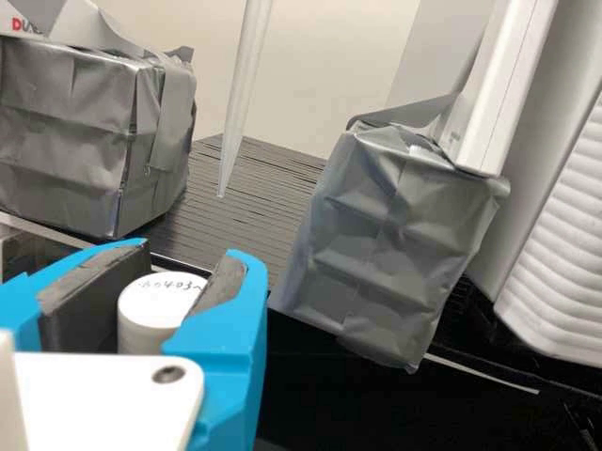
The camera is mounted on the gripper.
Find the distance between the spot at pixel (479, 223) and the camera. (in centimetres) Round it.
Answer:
20 cm
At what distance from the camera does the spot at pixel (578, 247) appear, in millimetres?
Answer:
184 mm
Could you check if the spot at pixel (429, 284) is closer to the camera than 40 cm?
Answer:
yes
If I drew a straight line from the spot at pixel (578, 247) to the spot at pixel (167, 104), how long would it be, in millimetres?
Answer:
250 mm
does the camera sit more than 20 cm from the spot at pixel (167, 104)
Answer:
yes
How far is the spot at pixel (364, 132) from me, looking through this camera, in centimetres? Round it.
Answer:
20 cm
